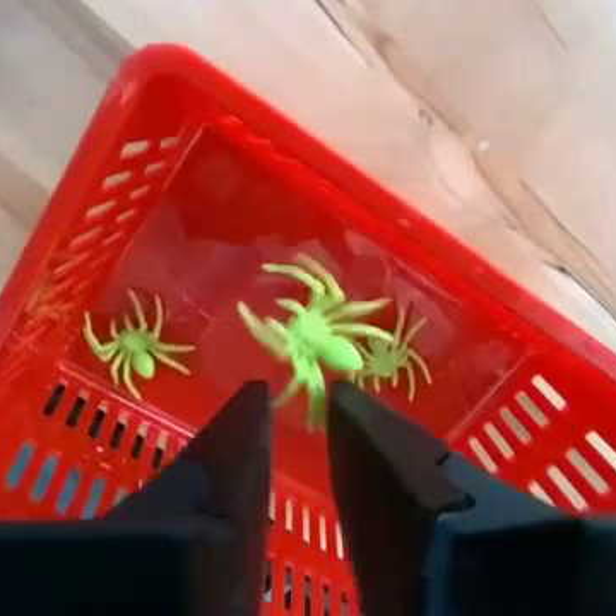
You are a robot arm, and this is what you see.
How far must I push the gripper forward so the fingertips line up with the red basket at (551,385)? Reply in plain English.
In the pointing direction, the distance still to close between the jaws and the red basket at (551,385) is 0.050 m.
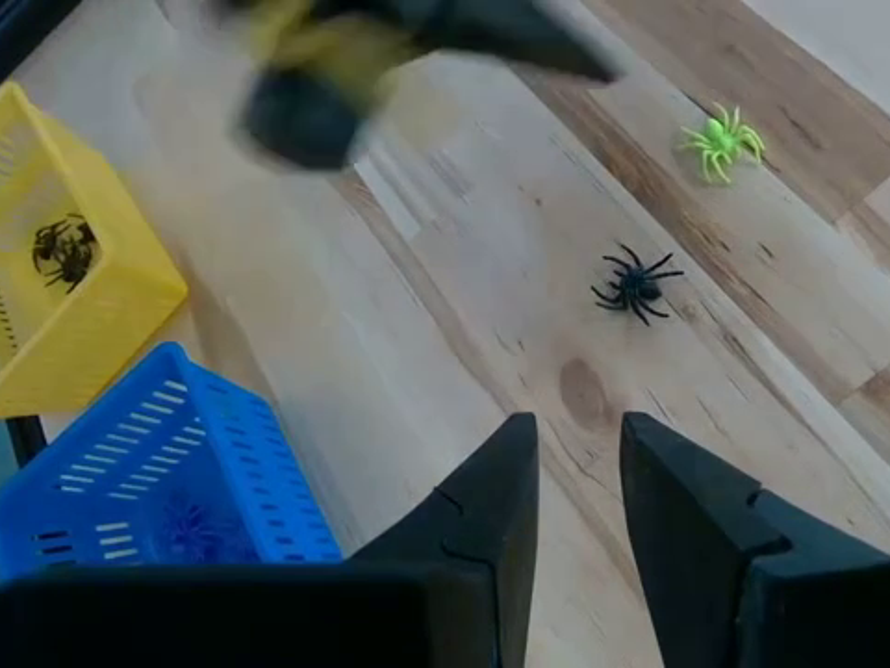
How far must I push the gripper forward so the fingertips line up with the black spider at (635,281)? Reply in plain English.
In the pointing direction, the distance still to close between the jaws and the black spider at (635,281) is 0.133 m.
